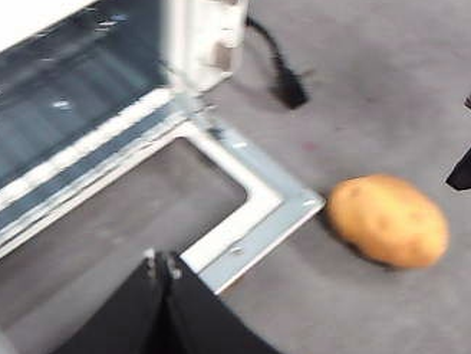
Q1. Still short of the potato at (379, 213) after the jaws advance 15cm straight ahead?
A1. yes

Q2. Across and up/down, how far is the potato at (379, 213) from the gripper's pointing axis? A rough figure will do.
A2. To line the gripper up with the potato at (379, 213) in its own frame, it should move 17cm to the right and 16cm down.

